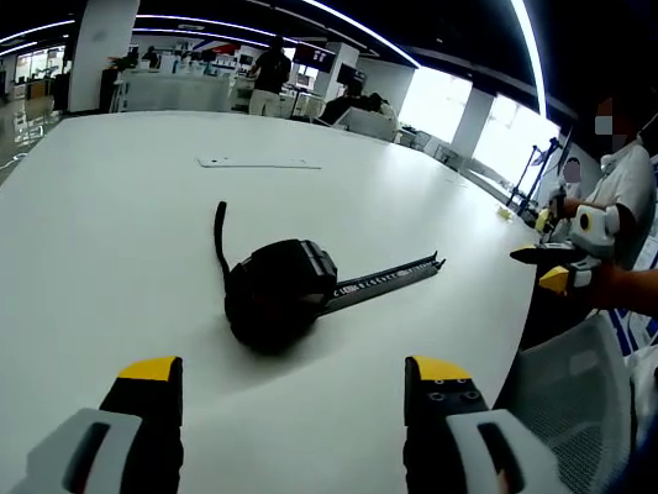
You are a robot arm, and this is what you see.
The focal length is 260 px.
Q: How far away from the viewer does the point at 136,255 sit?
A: About 0.223 m.
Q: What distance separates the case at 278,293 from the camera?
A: About 0.169 m.
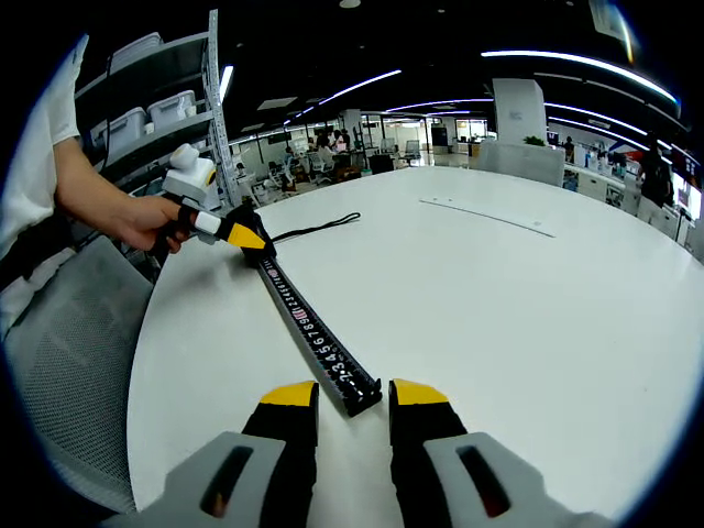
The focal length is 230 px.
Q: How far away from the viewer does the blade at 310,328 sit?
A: About 0.184 m.
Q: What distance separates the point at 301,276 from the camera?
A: About 0.280 m.
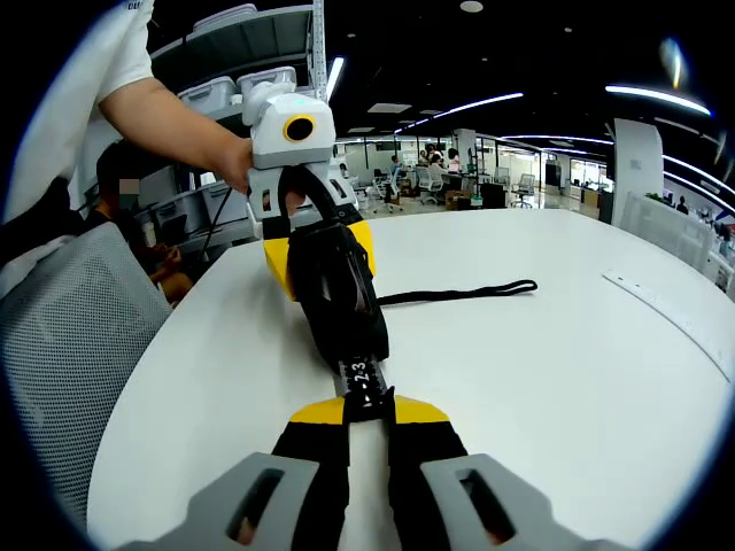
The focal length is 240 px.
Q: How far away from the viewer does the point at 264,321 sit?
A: About 0.215 m.
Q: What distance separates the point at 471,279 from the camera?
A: About 0.257 m.
